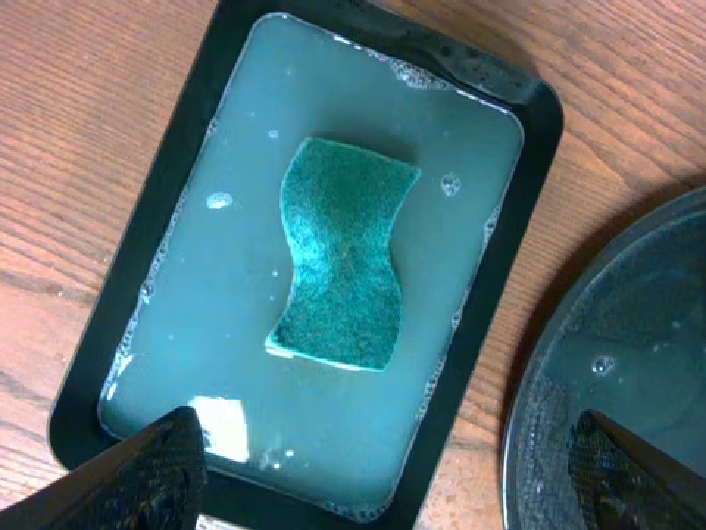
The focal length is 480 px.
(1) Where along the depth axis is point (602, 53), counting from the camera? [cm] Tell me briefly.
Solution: The camera is separated from point (602, 53) by 29.3 cm.
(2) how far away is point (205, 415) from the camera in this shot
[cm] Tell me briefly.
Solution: The camera's distance to point (205, 415) comes out to 27.5 cm.
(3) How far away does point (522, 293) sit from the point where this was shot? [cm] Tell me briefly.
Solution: Point (522, 293) appears at a camera distance of 28.9 cm.
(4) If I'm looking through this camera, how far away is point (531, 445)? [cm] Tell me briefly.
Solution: The picture puts point (531, 445) at a depth of 28.1 cm.
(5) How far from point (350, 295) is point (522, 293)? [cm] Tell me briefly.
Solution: distance from point (522, 293) to point (350, 295) is roughly 11.3 cm
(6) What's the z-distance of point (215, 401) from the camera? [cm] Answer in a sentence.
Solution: Relative to the camera, point (215, 401) sits at a depth of 27.5 cm.
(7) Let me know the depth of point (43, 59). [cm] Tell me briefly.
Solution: Measured from the camera, point (43, 59) is 27.4 cm away.
